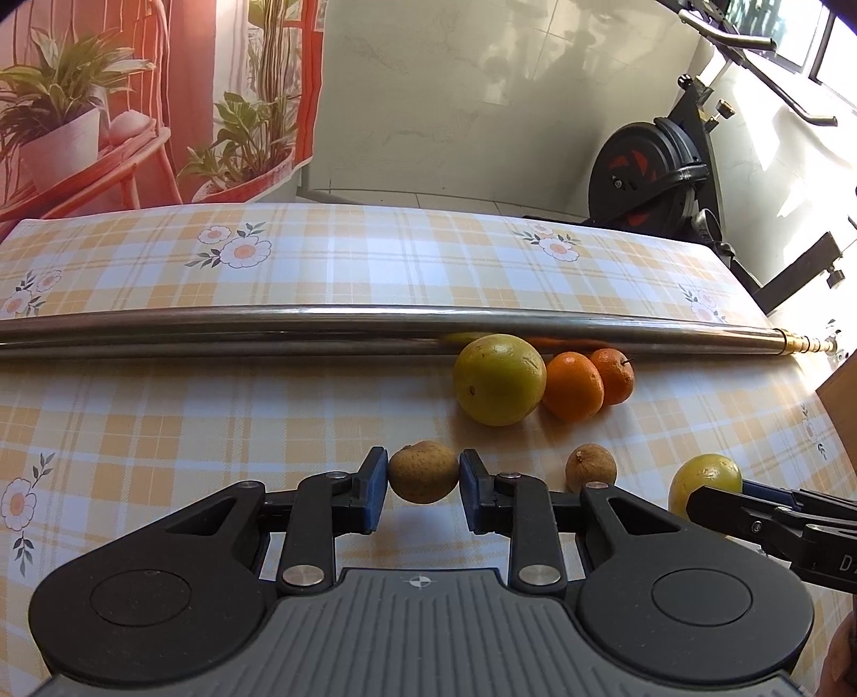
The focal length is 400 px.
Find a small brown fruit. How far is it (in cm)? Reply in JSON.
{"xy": [590, 463], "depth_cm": 18.1}
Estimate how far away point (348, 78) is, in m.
0.950
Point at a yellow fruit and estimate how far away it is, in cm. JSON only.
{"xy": [498, 373], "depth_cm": 18.8}
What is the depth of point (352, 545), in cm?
16.1
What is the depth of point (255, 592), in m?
0.053
